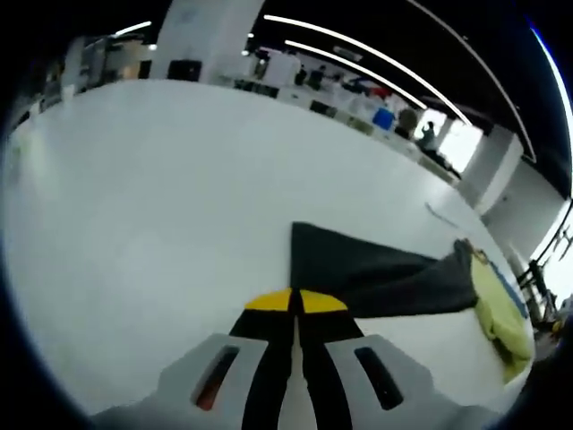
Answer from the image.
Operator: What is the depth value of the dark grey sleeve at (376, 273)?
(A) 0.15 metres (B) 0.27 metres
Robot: A
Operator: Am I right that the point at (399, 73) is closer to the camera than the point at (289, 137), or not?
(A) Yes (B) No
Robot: B
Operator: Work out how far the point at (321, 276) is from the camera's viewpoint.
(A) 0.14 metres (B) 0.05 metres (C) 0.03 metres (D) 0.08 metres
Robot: A
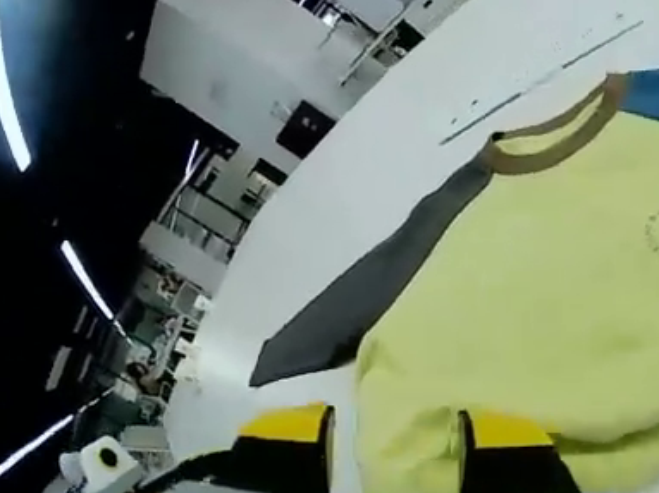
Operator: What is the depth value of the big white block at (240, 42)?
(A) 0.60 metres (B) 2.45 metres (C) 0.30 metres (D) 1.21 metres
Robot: B
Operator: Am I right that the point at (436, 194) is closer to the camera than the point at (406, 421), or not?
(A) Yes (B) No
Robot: B
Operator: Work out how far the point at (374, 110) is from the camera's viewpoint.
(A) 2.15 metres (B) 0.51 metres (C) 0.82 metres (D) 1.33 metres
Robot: C
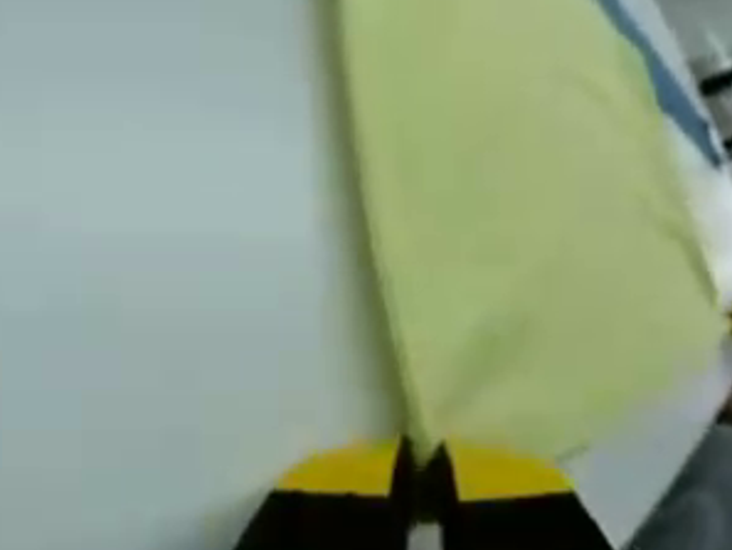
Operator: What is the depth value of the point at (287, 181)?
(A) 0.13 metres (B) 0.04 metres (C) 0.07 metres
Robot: A
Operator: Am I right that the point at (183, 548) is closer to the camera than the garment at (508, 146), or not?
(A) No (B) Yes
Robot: B
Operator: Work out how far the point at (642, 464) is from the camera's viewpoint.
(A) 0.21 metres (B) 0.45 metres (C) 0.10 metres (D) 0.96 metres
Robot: A
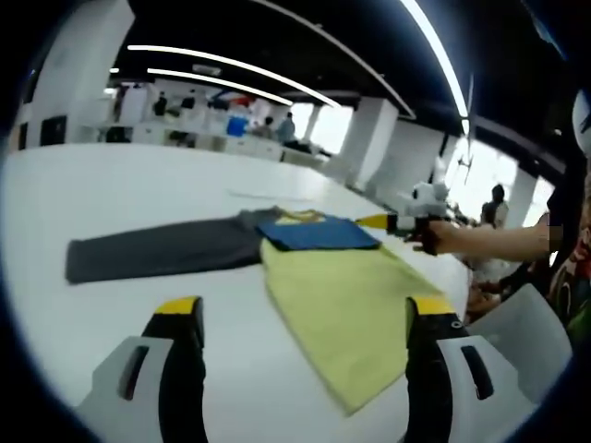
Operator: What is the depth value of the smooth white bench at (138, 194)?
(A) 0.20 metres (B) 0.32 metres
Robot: B
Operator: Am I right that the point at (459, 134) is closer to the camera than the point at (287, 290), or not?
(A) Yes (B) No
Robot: B
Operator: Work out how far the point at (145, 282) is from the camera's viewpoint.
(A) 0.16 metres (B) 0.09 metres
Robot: A
